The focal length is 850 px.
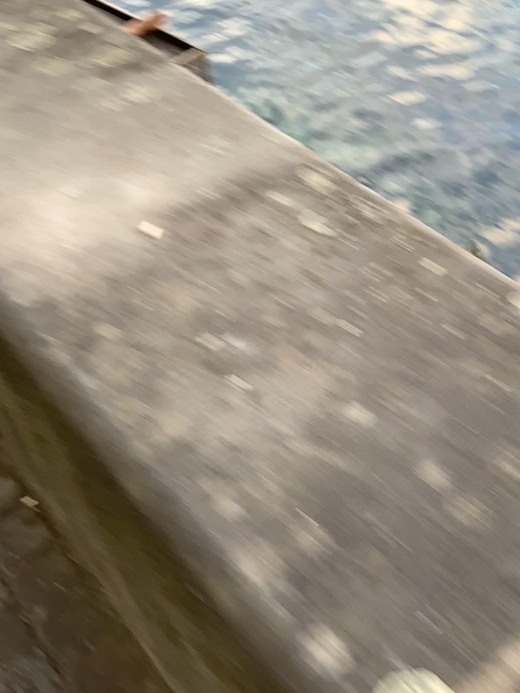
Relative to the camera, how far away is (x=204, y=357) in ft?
2.69

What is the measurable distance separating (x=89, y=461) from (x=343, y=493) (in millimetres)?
319

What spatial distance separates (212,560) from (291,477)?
10 cm

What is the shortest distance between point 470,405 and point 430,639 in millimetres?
224

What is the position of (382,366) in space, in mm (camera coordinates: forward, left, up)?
(786, -115, -18)

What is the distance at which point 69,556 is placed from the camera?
4.87ft

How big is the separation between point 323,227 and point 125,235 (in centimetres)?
22

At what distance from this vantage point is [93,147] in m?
1.11

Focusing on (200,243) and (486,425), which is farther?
(200,243)

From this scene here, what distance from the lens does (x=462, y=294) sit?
0.84 meters

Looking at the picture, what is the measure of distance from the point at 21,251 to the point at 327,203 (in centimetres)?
35

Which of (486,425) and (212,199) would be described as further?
(212,199)

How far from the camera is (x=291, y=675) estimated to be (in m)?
0.60

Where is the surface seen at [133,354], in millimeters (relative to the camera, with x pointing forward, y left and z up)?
(834, 123, -7)

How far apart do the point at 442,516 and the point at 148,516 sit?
0.82 ft

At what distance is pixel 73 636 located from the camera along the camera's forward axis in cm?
138

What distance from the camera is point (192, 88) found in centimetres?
117

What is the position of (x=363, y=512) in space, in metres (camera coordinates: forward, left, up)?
(0.68, -0.08, -0.13)

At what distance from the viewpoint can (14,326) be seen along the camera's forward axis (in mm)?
886

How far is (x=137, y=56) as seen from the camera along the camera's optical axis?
4.22 feet
